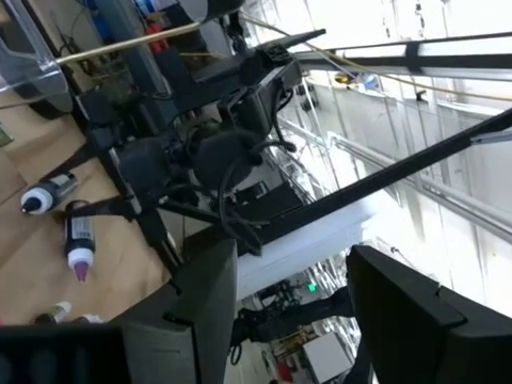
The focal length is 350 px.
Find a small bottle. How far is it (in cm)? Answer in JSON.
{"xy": [49, 191], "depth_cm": 40.4}
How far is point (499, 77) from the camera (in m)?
1.83
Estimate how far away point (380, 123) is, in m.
4.05
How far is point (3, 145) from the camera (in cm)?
39.4
